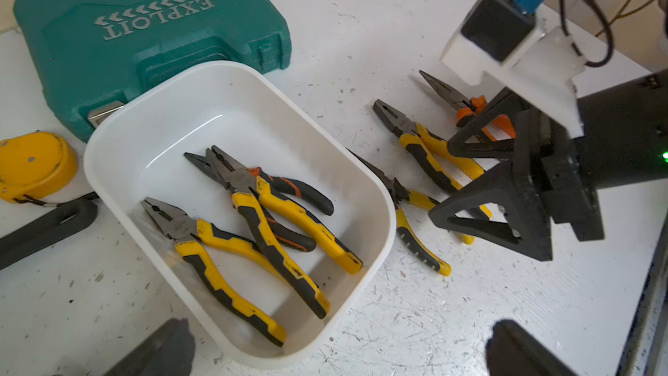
Operator: In the wrist camera image, what side-to-side and up-down translation aligns the tool tip with the teal EXPLOIT case located at (116,30), in cm? A rough figure will do. Digits only. Positive means right and down.
Robot: [-24, -5]
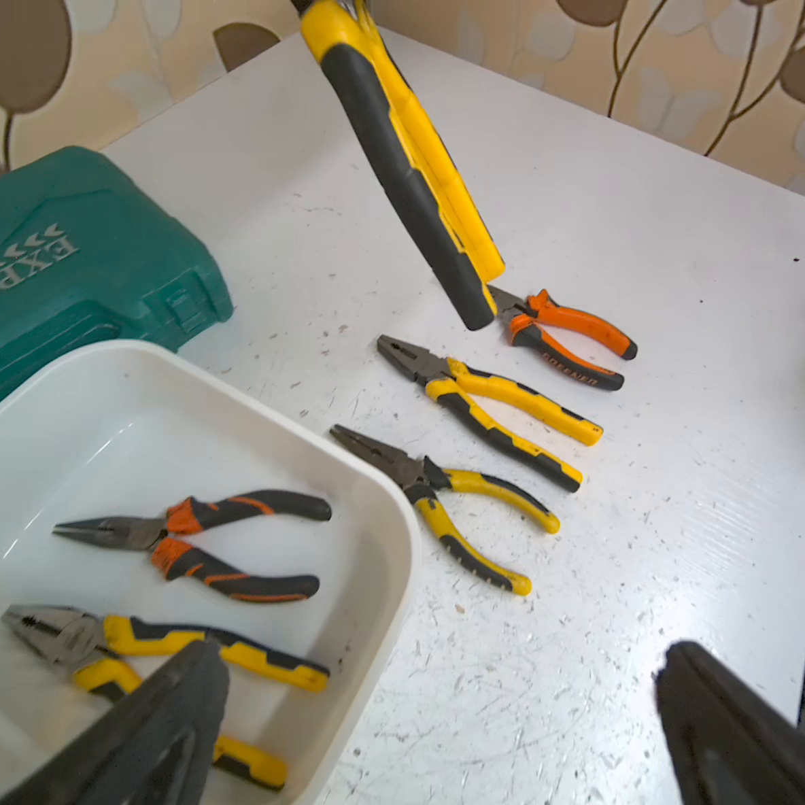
Operator: In the wrist camera image, what side-to-side and up-down translation aligns the tool tip with the teal EXPLOIT case located at (49,264), in cm? A rough figure will do. Digits only. Positive means right and down.
Robot: [-27, -3]
